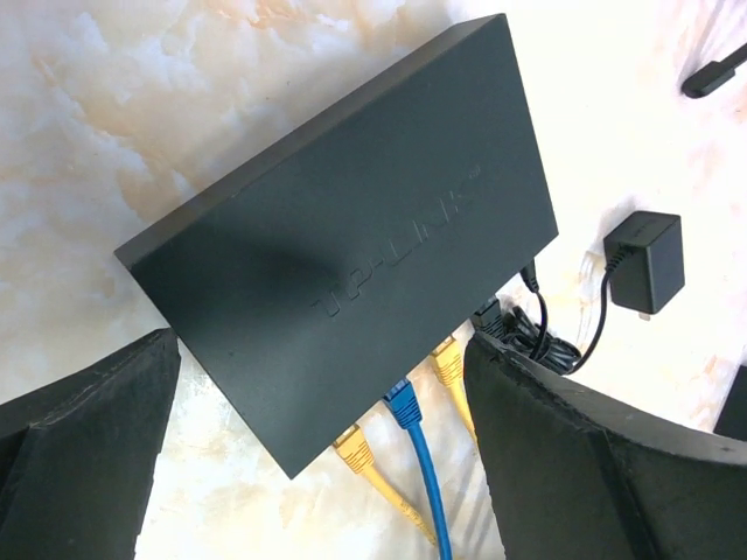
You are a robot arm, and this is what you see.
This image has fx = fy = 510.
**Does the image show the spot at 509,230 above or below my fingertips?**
above

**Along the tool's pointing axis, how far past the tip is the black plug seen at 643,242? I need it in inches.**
4.4

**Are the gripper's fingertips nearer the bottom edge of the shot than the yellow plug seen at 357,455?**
no

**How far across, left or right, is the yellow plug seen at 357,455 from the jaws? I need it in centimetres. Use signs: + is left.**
-1.8

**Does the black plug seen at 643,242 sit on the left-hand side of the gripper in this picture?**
no

